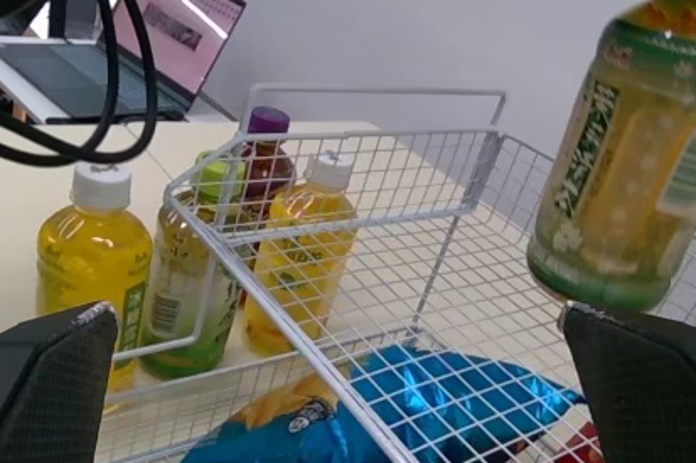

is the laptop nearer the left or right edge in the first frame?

Left

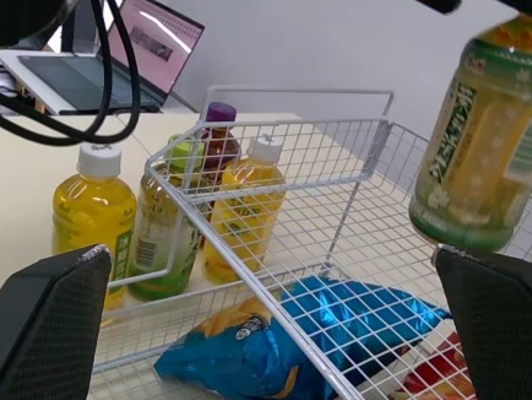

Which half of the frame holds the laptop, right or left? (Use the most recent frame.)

Left

